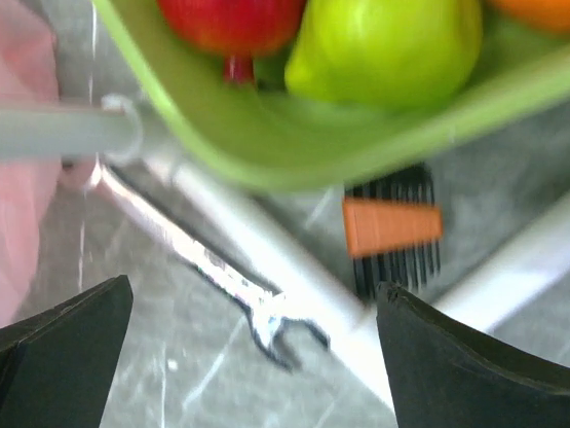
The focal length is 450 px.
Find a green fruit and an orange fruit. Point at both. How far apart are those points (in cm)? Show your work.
Green fruit: at (385, 54), depth ~ 16.5 cm
Orange fruit: at (563, 10), depth ~ 15.4 cm
Gap in the image plane ~ 6.0 cm
Depth gap = 16.5 - 15.4 = 1.1 cm
Straight-line distance = sqrt(gap in the image plane**2 + depth gap**2) = sqrt(6.0**2 + 1.1**2) = 6.1 cm
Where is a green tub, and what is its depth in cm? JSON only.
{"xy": [279, 142], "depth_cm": 20.1}
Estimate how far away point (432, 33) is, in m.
0.158
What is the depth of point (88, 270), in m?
0.323
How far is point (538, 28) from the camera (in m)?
0.168
